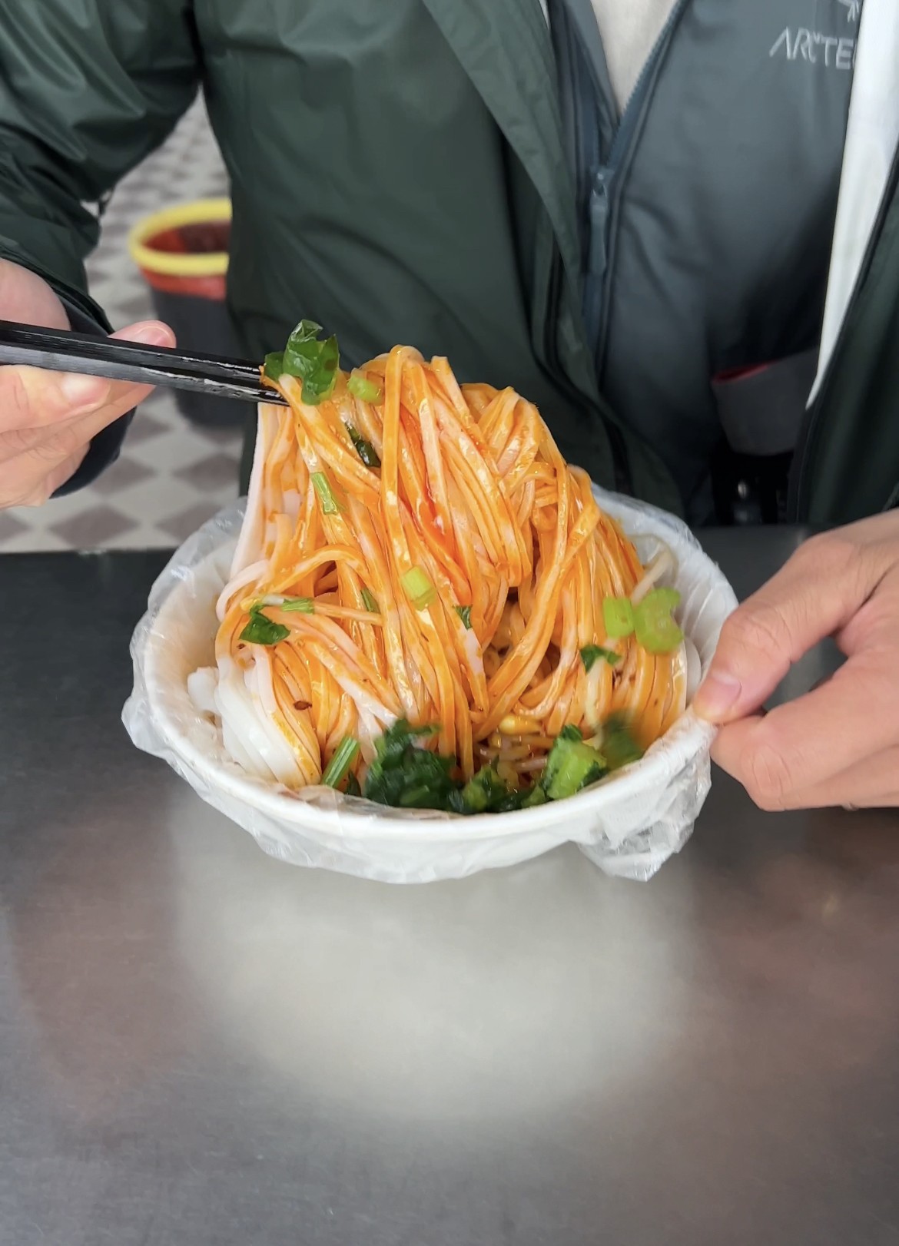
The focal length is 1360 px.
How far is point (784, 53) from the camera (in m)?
0.488
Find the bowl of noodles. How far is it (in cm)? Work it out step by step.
Position in the image: (428, 636)
Endpoints: (188, 541), (707, 750)
Apparent span = √((707 - 188)² + (750 - 541)²) = 560 px
Actual span ≈ 16.6 cm
Distance = focal length × actual span / apparent span = 1360 × 16.6 / 560 = 40.3 cm
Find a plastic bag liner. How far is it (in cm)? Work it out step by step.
Position in the image: (392, 833)
Endpoints: (122, 714), (706, 769)
Apparent span = √((706 - 122)² + (769 - 714)²) = 587 px
Actual span ≈ 16.2 cm
Distance = focal length × actual span / apparent span = 1360 × 16.2 / 587 = 37.5 cm
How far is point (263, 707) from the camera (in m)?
0.386
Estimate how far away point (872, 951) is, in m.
0.373
